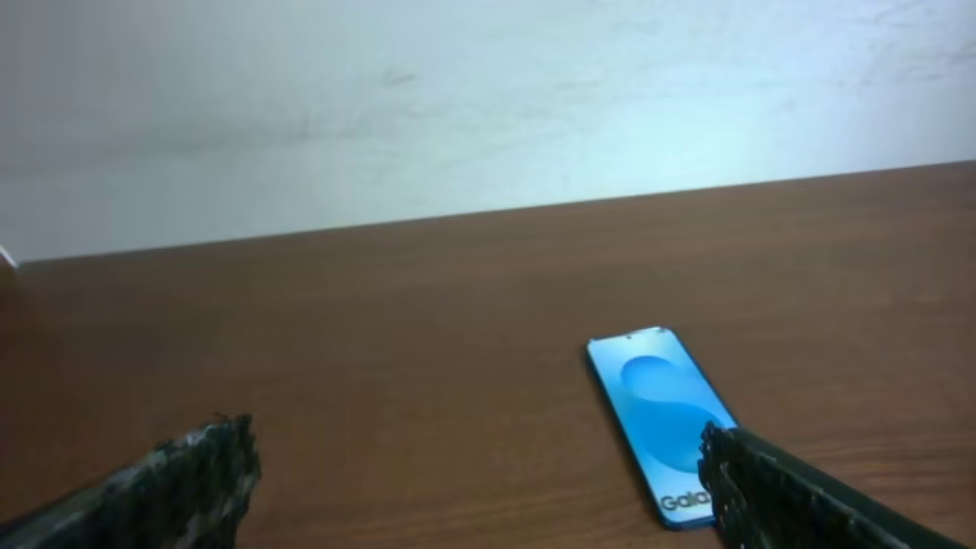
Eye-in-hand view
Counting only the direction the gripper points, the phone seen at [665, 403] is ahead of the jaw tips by 20.2 cm.
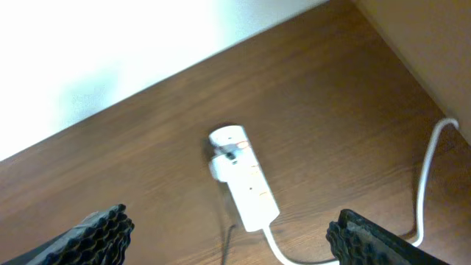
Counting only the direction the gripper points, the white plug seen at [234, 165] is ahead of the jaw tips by 30.0 cm.
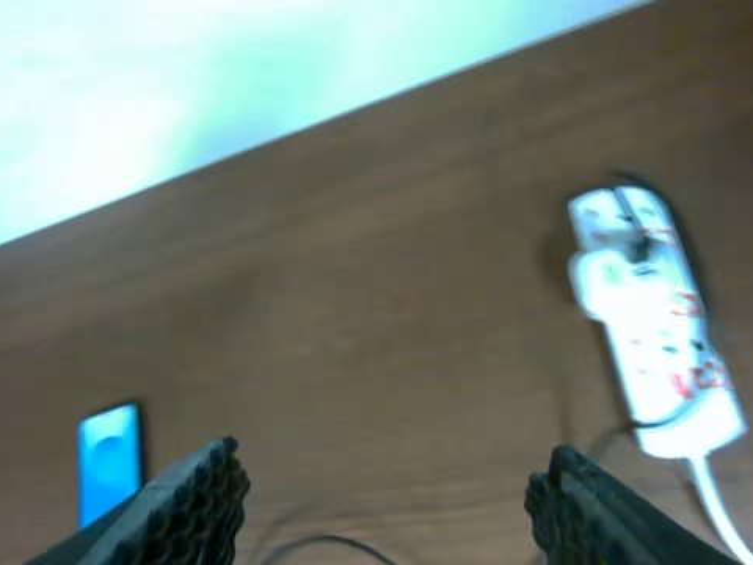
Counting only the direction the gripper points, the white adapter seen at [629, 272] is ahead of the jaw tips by 25.8 cm.
